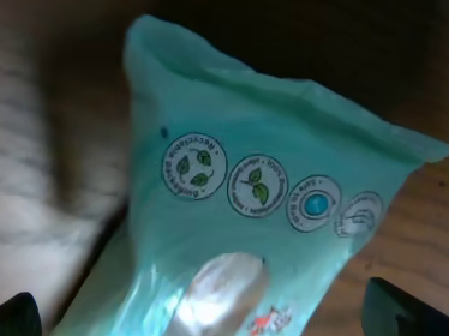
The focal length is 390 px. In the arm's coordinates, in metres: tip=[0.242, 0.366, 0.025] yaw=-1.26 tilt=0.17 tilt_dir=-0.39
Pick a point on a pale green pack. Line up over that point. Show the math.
Pale green pack: at (266, 194)
Spot straight below the gripper: (188, 314)
Gap right in the image ≈ 0.018 m
Gap up in the image ≈ 0.031 m
Image right, in the arm's axes = (cos(yaw), sin(yaw)) = (cos(-1.26), sin(-1.26)) = (0.306, -0.952)
Image up, in the arm's axes = (-sin(yaw), cos(yaw)) = (0.952, 0.306)
Move = gap right × image right + gap up × image up = 0.018 × (0.306, -0.952) + 0.031 × (0.952, 0.306) = (0.035, -0.008) m
Target = tip + move = (0.242, 0.366) + (0.035, -0.008) = (0.277, 0.358) m
Distance to move = √(0.035² + (-0.008)²) = 0.036 m
Lined up before the move (within 0.02 m)? 0.036 ≥ 0.02, so no
